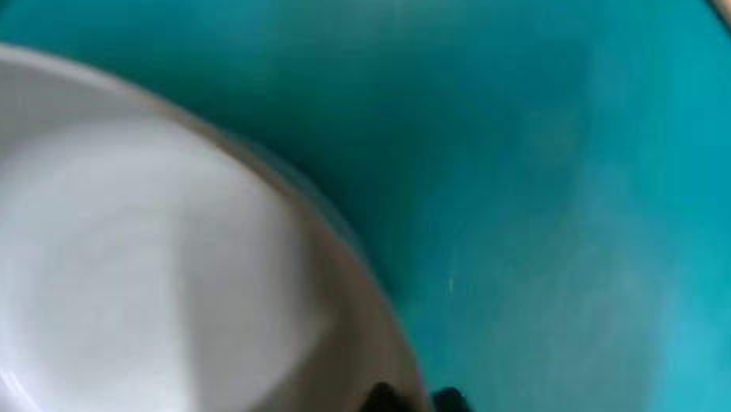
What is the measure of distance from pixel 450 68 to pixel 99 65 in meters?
0.071

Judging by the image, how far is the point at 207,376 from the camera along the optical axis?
0.385 feet

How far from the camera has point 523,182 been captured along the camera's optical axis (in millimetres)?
108

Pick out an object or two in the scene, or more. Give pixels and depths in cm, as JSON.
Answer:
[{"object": "grey metal bowl", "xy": [121, 306], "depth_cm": 11.6}]

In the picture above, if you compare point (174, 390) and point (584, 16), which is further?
point (174, 390)

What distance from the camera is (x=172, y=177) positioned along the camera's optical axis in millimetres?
107

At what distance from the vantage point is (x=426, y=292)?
0.116 metres

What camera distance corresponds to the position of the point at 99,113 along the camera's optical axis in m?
0.104

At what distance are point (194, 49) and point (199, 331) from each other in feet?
0.195

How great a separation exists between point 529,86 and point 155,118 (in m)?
0.075

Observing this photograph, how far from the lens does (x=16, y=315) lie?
0.120 meters

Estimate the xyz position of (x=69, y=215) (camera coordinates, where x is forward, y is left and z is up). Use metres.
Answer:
(0.112, 0.061, -0.002)

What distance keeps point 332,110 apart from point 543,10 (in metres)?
0.047

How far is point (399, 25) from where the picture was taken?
10.2 cm

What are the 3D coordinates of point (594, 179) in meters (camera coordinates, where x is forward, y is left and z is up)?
(0.106, -0.049, 0.006)

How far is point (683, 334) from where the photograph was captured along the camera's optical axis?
11.2 centimetres
